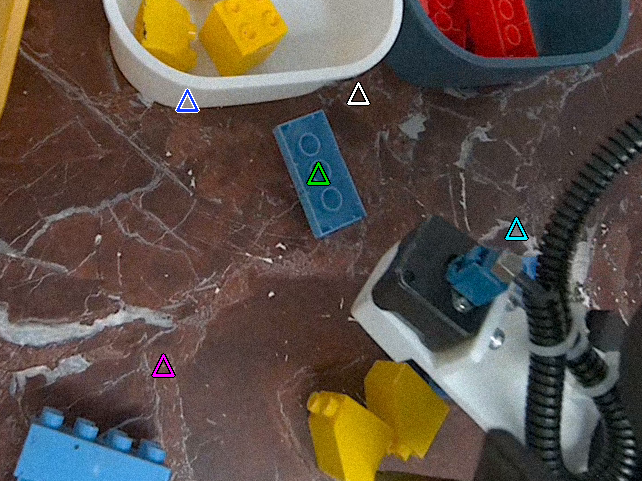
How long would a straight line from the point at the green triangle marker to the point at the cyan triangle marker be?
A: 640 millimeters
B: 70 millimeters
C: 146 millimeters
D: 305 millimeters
C
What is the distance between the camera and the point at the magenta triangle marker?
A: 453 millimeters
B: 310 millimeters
B
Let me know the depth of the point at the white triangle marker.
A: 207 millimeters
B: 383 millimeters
B
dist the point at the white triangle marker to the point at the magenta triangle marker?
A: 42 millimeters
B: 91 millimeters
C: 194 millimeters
C
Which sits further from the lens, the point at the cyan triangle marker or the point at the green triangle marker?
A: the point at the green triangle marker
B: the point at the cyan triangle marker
B
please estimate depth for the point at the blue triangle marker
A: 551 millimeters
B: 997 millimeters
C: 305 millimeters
C
